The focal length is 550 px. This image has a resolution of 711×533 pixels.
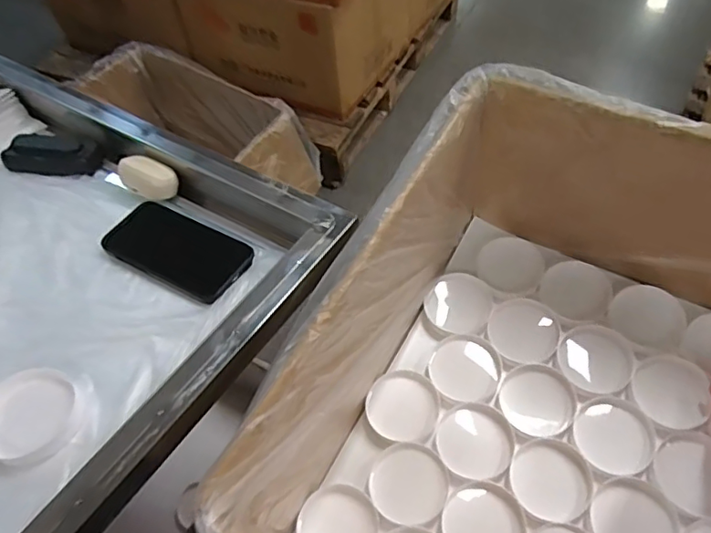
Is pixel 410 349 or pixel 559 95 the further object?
pixel 410 349

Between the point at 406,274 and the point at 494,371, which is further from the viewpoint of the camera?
the point at 494,371

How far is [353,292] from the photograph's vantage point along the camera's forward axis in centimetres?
42.9

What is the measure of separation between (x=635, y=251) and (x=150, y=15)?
5.633 ft

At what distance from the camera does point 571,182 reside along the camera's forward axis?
58.0cm

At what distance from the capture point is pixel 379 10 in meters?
1.60

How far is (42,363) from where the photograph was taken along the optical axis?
1.605 feet

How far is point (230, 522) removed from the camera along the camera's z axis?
1.125 feet

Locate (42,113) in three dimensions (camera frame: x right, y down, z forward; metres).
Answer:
(-0.403, -0.195, 0.737)

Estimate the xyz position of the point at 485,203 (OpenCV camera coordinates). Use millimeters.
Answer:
(157, -75, 661)

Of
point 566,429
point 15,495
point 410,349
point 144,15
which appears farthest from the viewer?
point 144,15

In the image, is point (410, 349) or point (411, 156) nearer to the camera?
point (411, 156)

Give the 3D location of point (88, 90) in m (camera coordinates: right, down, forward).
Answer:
(-0.719, -0.472, 1.544)

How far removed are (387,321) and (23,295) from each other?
1.166 feet

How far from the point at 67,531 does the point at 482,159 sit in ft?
1.63

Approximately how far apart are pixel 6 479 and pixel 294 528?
0.24m

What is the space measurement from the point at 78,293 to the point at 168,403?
19.1 centimetres

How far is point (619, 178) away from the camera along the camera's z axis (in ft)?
1.78

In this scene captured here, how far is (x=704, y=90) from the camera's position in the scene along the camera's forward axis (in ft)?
5.74

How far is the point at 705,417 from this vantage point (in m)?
0.53

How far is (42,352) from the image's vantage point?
498 millimetres

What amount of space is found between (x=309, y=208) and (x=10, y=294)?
30.2 centimetres

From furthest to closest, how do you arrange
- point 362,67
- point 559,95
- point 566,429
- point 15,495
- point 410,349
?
point 362,67 → point 410,349 → point 566,429 → point 559,95 → point 15,495
